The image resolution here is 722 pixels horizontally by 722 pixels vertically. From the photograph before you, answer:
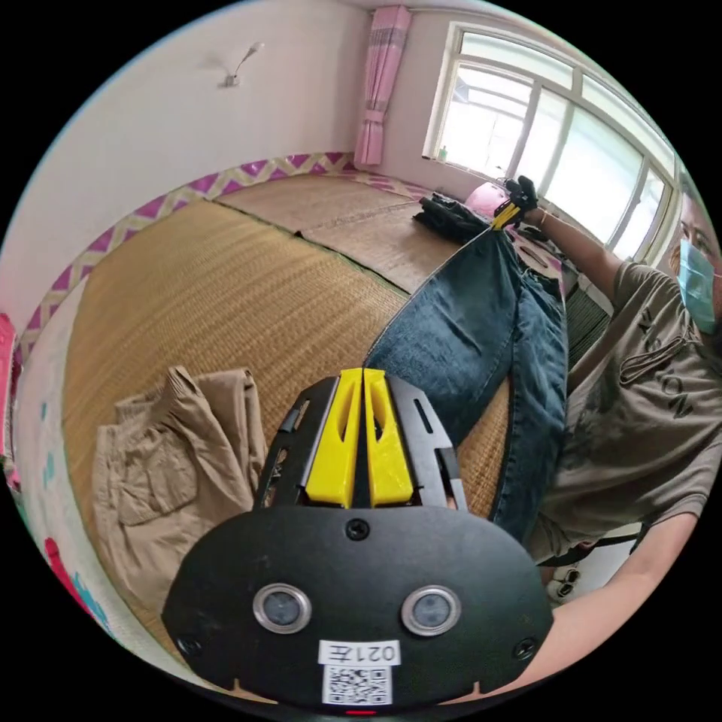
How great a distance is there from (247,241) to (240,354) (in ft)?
1.86

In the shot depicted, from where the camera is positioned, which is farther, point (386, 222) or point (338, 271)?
point (386, 222)

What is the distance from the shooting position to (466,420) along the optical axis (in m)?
0.37

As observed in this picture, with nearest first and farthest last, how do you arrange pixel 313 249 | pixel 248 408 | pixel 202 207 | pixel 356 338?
pixel 248 408 → pixel 356 338 → pixel 313 249 → pixel 202 207

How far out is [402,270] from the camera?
63.4 cm

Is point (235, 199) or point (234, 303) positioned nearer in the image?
point (234, 303)

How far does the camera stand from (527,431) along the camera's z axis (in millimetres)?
355

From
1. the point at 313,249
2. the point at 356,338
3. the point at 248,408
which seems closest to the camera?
the point at 248,408

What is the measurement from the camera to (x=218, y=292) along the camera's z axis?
19.77 inches

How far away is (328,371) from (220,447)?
232 millimetres

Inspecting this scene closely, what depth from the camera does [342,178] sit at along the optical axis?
4.802 feet

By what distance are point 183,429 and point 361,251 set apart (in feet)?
2.32

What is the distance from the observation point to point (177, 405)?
268mm

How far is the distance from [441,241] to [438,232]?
99mm

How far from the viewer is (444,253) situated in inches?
29.87

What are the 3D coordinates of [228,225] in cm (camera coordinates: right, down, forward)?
(-64.9, -68.5, 76.3)

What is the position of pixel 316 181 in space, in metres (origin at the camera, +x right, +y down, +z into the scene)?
(-0.389, -1.551, 1.344)

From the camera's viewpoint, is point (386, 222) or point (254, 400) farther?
point (386, 222)

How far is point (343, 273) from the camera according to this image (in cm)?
58.1

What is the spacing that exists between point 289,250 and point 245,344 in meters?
0.41

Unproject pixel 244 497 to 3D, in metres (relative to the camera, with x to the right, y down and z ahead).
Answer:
(-0.160, 0.176, 0.230)

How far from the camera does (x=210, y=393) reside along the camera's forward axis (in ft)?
1.05

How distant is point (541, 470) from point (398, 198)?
5.354 feet
